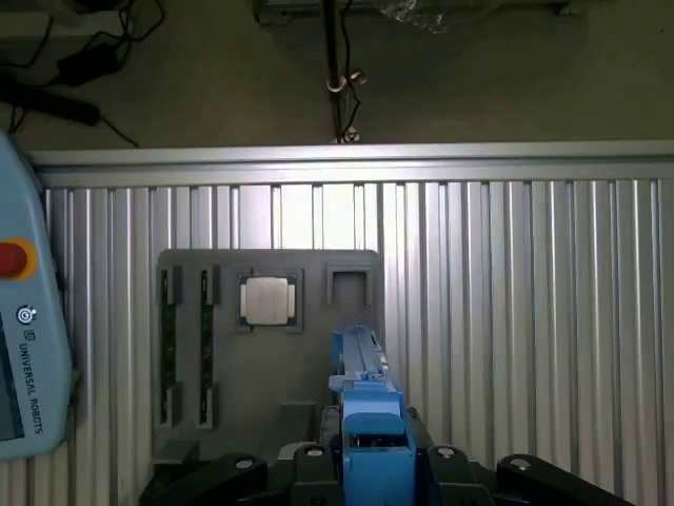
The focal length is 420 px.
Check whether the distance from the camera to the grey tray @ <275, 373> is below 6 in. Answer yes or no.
No

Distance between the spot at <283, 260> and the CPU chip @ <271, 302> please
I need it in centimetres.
It's about 4 cm.

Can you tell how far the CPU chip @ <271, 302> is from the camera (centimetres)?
Roughly 37 cm from the viewpoint.

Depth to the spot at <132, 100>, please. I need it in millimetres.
1244 mm.

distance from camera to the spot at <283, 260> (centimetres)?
38 cm, roughly.

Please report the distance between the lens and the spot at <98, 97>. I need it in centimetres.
The camera is 125 cm from the spot at <98, 97>.

